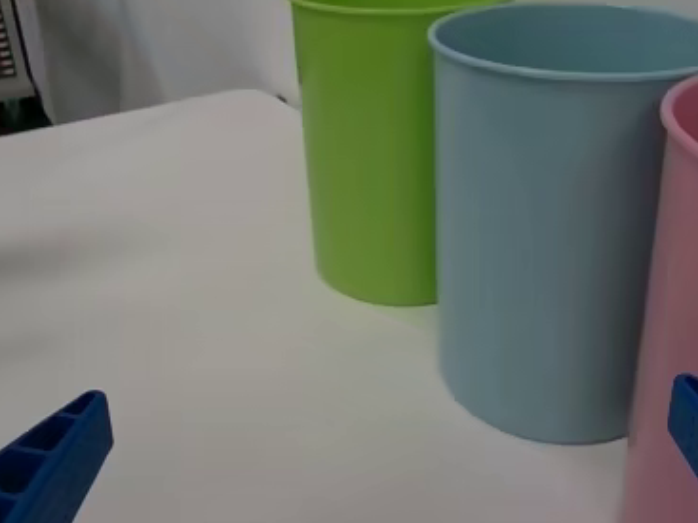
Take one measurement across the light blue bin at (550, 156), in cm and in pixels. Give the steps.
Physical size ≈ 26.5 cm
Edge pixels: (583, 6), (583, 442)
Size in the image = 442 − 6 = 436 px
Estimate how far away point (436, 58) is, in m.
0.390
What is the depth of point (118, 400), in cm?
47.4
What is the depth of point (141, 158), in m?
0.832
